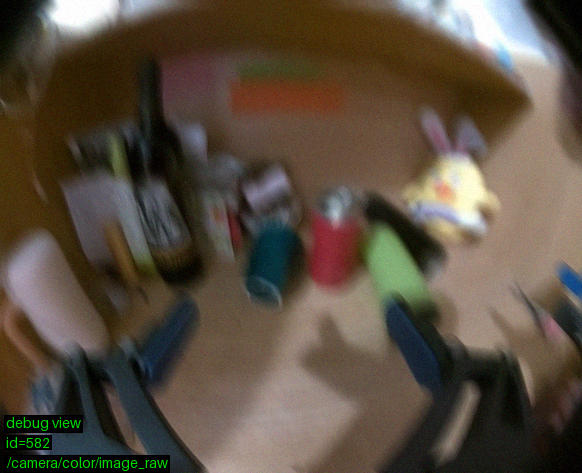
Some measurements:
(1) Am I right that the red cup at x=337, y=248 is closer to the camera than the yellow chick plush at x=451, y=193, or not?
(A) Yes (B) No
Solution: A
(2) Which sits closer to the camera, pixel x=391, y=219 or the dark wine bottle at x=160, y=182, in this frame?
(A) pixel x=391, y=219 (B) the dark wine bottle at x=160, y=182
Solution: B
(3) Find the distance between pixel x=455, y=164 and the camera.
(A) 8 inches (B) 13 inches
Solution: B
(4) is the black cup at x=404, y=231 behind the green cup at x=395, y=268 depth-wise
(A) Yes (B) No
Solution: A
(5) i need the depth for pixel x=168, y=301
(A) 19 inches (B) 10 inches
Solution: B
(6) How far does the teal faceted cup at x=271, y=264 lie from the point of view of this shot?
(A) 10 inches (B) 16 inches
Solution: A
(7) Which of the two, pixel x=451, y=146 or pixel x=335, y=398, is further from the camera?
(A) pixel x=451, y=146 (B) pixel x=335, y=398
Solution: A
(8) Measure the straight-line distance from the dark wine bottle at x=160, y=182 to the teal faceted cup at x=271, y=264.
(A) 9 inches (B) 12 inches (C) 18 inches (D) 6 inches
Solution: D
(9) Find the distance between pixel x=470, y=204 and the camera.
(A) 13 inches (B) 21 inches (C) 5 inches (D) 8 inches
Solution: A
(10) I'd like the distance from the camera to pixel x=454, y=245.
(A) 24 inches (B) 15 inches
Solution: B
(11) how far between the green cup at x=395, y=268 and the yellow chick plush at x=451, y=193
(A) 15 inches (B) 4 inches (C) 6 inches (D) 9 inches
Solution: D
